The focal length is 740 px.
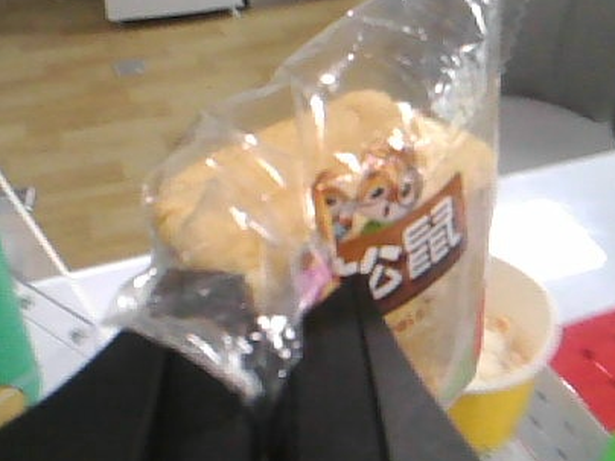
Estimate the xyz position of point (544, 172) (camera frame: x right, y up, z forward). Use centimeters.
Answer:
(26.2, 6.5, 84.4)

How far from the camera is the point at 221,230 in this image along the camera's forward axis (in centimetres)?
10.4

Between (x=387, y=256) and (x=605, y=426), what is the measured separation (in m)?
0.399

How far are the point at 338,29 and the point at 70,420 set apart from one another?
96mm

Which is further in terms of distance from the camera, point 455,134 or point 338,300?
point 455,134

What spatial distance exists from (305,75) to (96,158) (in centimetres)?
239.6

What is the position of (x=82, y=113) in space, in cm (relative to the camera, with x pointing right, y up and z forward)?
(-82.2, 42.7, 267.1)

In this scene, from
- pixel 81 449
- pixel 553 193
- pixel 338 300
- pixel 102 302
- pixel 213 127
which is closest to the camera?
pixel 81 449

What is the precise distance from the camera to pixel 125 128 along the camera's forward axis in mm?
2577

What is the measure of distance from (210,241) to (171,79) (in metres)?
2.865

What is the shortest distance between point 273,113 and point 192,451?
2.57 inches

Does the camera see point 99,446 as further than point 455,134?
No

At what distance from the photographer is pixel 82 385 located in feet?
0.269

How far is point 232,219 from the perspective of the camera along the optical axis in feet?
0.349

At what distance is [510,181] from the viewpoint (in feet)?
2.731

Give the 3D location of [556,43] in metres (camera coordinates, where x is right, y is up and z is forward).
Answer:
(0.497, 0.375, 1.500)

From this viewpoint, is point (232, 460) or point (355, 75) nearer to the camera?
point (232, 460)

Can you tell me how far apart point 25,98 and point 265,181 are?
2.924m

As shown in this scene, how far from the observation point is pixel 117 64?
9.825 feet

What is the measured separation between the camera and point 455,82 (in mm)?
143

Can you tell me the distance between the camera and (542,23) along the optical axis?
1.504m

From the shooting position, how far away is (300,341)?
0.313ft

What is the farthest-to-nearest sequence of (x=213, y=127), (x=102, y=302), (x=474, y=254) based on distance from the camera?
1. (x=102, y=302)
2. (x=474, y=254)
3. (x=213, y=127)
